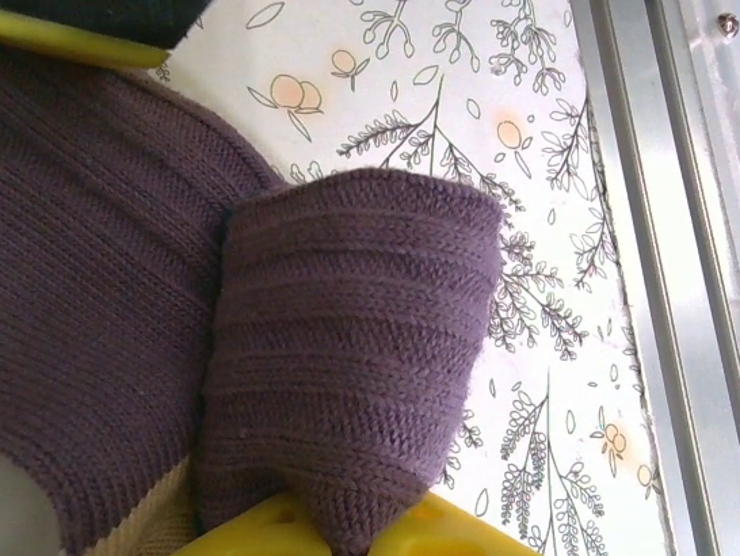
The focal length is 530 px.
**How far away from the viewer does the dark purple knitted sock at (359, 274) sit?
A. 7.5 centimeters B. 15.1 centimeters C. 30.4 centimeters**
A. 7.5 centimeters

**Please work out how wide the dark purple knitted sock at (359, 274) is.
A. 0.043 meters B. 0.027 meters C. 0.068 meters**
A. 0.043 meters

